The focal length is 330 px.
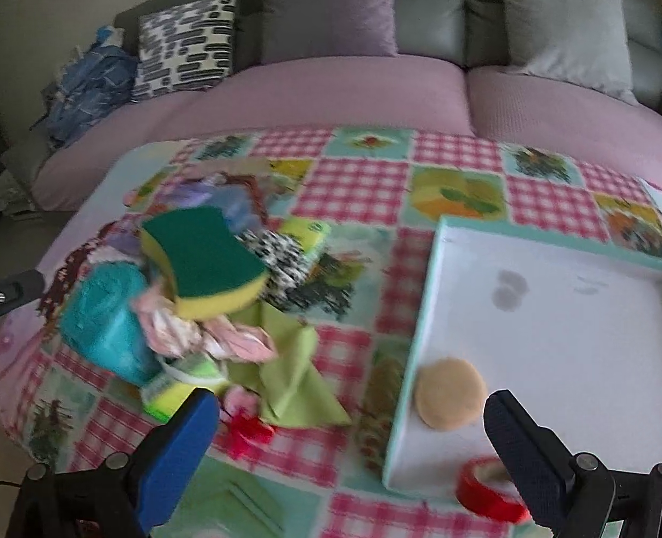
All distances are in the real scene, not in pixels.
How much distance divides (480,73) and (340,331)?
2.813 ft

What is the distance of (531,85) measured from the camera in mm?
584

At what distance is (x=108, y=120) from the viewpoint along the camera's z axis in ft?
2.993

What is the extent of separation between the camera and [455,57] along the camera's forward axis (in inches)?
31.59

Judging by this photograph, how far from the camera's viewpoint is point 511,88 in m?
0.582

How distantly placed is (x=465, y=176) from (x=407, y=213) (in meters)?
0.105

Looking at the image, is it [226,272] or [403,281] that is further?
[403,281]

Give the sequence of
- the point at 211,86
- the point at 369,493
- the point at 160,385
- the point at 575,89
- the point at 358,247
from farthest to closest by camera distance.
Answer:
the point at 211,86
the point at 575,89
the point at 358,247
the point at 160,385
the point at 369,493

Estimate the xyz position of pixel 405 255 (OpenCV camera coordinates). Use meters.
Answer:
(0.069, -0.013, 0.303)

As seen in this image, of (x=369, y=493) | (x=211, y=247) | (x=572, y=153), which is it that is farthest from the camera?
(x=572, y=153)

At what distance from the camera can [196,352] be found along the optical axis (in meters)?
0.215

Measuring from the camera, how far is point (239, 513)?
0.176 m

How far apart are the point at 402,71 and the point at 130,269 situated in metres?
0.726

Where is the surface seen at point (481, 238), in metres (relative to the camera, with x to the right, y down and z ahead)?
(0.138, -0.030, 0.282)

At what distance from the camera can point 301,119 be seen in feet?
1.808

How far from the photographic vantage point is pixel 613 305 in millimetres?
218

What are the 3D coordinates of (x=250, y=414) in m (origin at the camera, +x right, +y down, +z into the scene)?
(-0.058, 0.102, 0.213)

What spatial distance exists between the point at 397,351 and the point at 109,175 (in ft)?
2.153

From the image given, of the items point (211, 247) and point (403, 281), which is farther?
point (403, 281)

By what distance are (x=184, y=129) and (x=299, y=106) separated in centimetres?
27.3

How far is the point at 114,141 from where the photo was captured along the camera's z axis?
77.7 centimetres

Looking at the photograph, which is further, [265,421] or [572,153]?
[572,153]

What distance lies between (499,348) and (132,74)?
1.541 m
